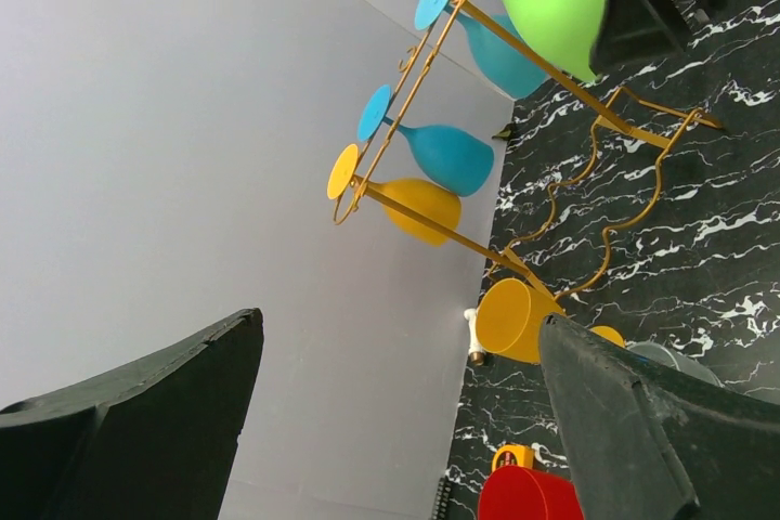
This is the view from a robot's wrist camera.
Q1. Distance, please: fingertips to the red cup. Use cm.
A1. 36.5

